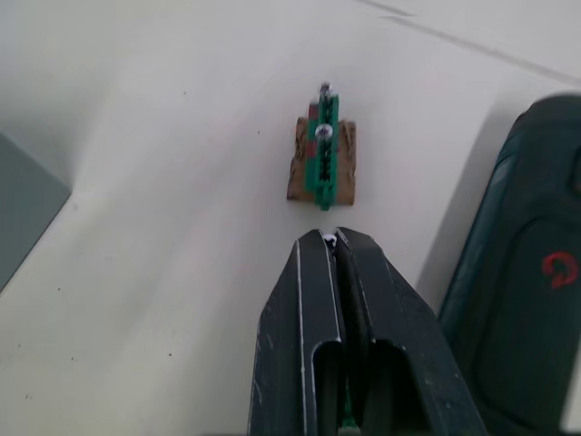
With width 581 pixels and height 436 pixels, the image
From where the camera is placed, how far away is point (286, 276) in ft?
0.240

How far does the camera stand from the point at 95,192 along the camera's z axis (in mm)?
151

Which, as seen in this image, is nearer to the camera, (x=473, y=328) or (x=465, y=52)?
(x=473, y=328)

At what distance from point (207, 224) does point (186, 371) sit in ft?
0.183

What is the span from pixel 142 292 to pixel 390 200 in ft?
0.348

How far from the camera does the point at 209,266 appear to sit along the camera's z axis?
13.9cm

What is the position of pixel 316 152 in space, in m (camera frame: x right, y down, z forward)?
(0.010, -0.025, 0.141)

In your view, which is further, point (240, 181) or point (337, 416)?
point (240, 181)

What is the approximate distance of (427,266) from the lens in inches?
5.41

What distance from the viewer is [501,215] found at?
12.0cm

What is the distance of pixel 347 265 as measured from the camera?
0.073 meters

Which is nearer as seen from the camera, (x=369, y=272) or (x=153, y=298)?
(x=369, y=272)

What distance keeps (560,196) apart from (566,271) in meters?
0.026

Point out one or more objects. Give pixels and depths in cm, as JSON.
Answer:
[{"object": "small green terminal block", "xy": [321, 158], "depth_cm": 14.0}]

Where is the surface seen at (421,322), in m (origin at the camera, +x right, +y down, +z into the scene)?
(0.023, 0.019, 0.063)

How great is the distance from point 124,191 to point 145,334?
2.41 inches

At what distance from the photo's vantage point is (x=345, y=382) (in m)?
0.062

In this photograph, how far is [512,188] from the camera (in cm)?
12.3
